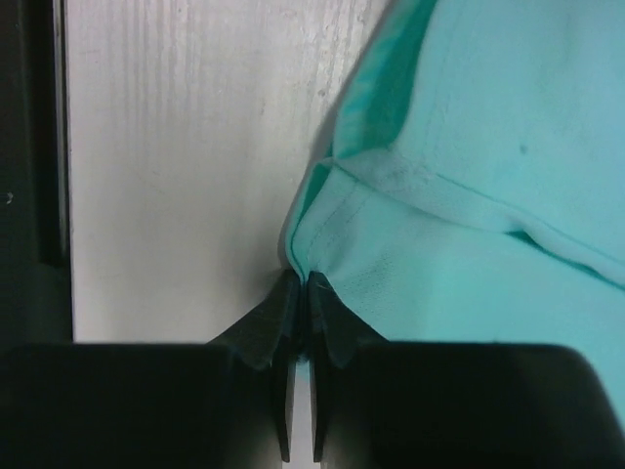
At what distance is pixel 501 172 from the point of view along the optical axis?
13.6 centimetres

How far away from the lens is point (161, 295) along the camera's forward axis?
0.146 m

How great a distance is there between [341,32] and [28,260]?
13.3cm

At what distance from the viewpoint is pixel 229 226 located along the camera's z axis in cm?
14.0

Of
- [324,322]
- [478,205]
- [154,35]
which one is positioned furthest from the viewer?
[478,205]

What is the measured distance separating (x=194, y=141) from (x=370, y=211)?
6.5cm

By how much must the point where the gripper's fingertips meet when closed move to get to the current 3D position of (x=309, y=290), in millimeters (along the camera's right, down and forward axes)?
(2, 0, -24)

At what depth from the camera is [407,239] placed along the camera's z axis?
0.466 ft

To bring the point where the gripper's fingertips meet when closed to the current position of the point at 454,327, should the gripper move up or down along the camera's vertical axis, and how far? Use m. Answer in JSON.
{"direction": "down", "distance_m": 0.020}

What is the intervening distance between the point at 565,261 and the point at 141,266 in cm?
16.8

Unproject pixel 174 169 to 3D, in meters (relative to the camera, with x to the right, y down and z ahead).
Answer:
(-0.046, -0.022, 0.130)

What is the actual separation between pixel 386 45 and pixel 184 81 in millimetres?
66

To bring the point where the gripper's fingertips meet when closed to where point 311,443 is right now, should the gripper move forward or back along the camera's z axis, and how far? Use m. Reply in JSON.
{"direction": "forward", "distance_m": 0.031}

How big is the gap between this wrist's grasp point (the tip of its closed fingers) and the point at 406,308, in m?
0.042

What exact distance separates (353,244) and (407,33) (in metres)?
0.072

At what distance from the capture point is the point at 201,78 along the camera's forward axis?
0.121m

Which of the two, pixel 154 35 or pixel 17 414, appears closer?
pixel 17 414

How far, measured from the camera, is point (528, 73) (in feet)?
0.423

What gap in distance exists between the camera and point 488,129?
0.132 meters

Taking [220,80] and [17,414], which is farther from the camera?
[220,80]

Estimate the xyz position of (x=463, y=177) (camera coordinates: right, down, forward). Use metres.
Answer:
(0.053, -0.019, 0.133)

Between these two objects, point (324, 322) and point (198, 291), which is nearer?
point (324, 322)

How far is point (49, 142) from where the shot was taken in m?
0.122

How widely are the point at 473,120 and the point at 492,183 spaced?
0.077ft

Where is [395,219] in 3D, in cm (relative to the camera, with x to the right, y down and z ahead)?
(3.1, -0.5, 14.1)

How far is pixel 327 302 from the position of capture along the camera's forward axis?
0.108 meters

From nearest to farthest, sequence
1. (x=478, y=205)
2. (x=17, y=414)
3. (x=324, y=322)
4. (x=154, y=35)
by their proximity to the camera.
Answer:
1. (x=17, y=414)
2. (x=324, y=322)
3. (x=154, y=35)
4. (x=478, y=205)
